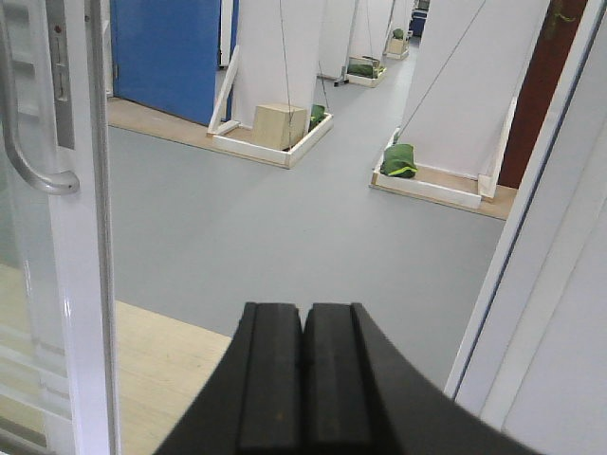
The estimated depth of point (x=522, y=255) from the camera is 489 millimetres.
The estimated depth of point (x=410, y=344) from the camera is 1604 millimetres.
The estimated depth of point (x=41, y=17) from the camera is 558 millimetres.
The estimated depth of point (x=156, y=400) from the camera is 1249 millimetres.
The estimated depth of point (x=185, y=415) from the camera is 74 millimetres.
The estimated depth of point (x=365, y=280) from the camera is 1911 millimetres.
